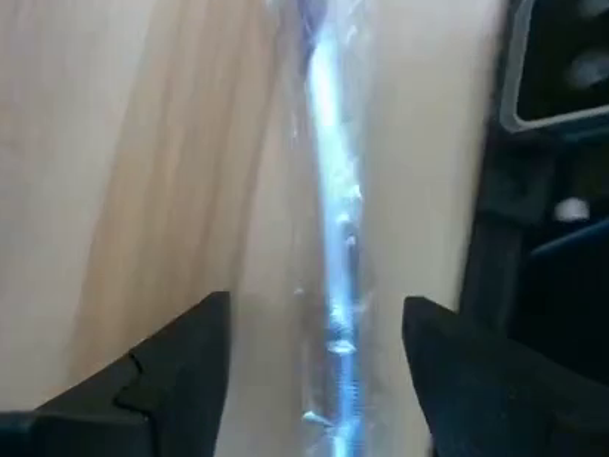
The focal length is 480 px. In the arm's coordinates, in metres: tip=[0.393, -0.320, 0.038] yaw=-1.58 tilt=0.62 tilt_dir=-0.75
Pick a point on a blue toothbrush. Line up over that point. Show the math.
Blue toothbrush: at (325, 241)
Going straight down, the gripper lands at: (302, 311)
Gap right in the picture ≈ 0.006 m
Gap up in the picture ≈ 0.017 m
Picture right, in the arm's axes = (cos(yaw), sin(yaw)) = (cos(-1.58), sin(-1.58)) = (-0.009, -1.000)
Picture up, in the arm's axes = (-sin(yaw), cos(yaw)) = (1.000, -0.009)
Move = gap right × picture right + gap up × picture up = 0.006 × (-0.009, -1.000) + 0.017 × (1.000, -0.009) = (0.017, -0.006) m
Goal = tip + move = (0.393, -0.320) + (0.017, -0.006) = (0.410, -0.326) m
Distance to move = √(0.017² + (-0.006)²) = 0.018 m
Already lined up (within 0.02 m)? 0.018 < 0.02, so yes
